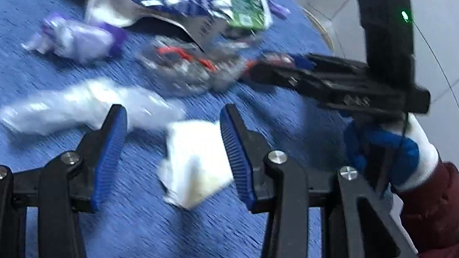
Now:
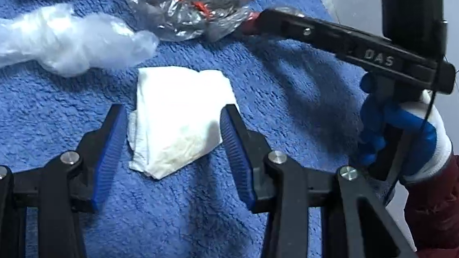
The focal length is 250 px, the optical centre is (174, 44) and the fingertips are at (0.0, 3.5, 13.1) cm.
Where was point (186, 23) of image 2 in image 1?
[196, 79]
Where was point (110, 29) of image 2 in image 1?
[149, 101]
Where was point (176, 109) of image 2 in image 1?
[199, 155]
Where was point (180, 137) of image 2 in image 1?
[203, 176]
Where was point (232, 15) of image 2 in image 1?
[233, 68]
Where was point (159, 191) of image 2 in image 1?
[188, 217]
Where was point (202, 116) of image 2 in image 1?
[219, 159]
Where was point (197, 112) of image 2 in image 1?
[215, 155]
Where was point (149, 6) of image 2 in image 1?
[166, 69]
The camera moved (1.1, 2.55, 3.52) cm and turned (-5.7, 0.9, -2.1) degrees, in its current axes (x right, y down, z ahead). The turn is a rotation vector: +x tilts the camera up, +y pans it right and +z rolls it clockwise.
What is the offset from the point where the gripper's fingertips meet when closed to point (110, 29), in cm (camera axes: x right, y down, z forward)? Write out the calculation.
In image 1: (149, 101)
Lens distortion: small
Corrected for the turn = (149, 101) rotated by (5.7, -0.9, 2.1) degrees = (144, 74)
Shift in y = 74 - 29 = 45 px
Pixels from centre = 74 - 44 = 30 px
Depth = (focal length · move down - pixels from centre · move ahead) / shift = (250 · 2.55 - 30 · 3.52) / 45 = (637.5 - 105.6) / 45 = 531.9 / 45 = 11.8 cm
Right of the camera = (x - centre x) · depth / focal length = (110 - 174) · 11.8 / 250 = -3.0 cm
Down from the camera = (y - centre y) · depth / focal length = (29 - 44) · 11.8 / 250 = -0.7 cm
From the fingertips = (right, down, depth) - fingertips = (-3.0, -0.7, 11.8) - (0.0, 3.5, 13.1) = (-3.0, -4.2, -1.3) cm
Between the fingers? no
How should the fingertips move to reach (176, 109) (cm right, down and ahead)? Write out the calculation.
In image 1: (199, 155)
Lens distortion: too large to triangulate
Depth ≈ 13.0 cm
Right of the camera = (x - centre x) · depth / focal length = (176 - 174) · 13.0 / 250 = 0.1 cm
Down from the camera = (y - centre y) · depth / focal length = (109 - 44) · 13.0 / 250 = 3.4 cm
From the fingertips = (right, down, depth) - fingertips = (0.1, 3.4, 13.0) - (0.0, 3.5, 13.1) = (0.1, -0.1, -0.1) cm
Between the fingers? yes
